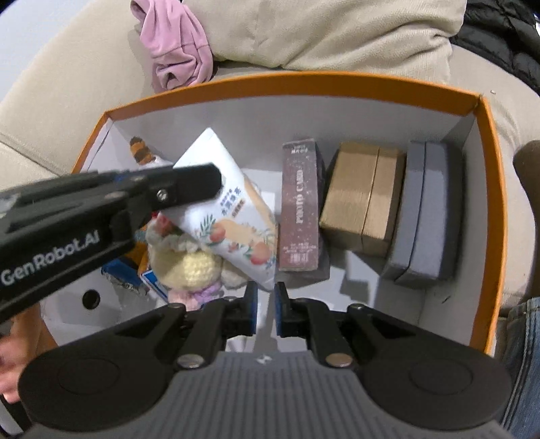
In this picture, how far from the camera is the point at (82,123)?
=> 0.281 m
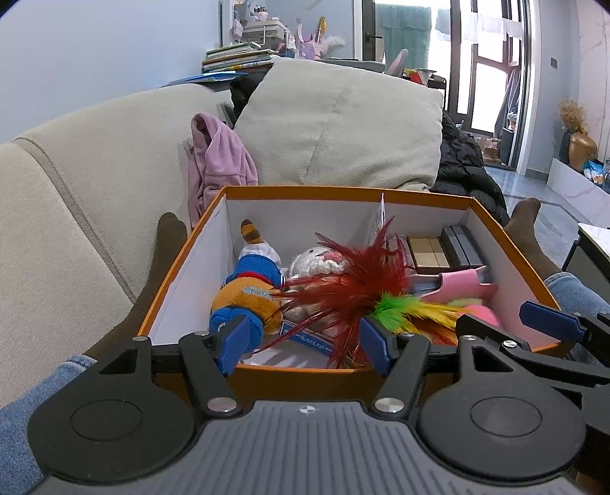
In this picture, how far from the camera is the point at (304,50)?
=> 1.565 m
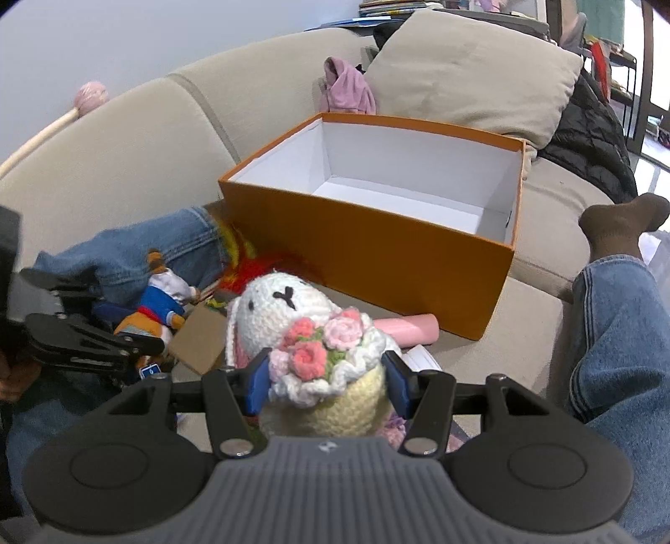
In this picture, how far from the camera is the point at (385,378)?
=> 0.115 m
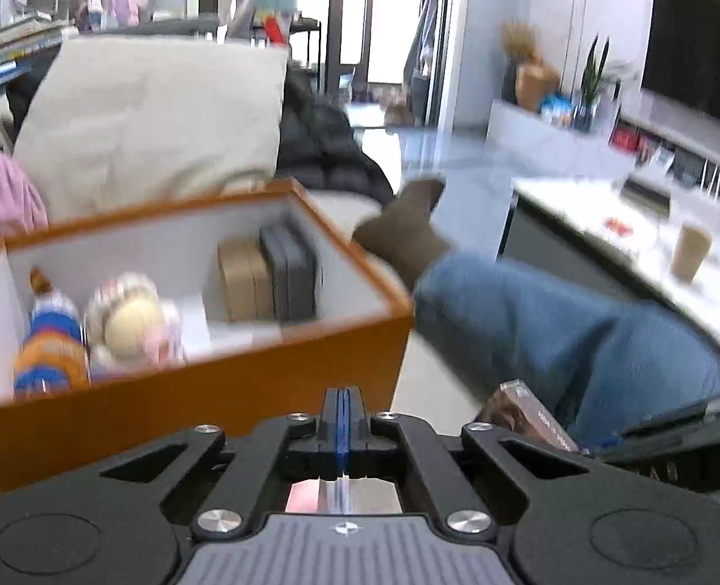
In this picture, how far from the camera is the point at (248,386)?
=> 0.226 m
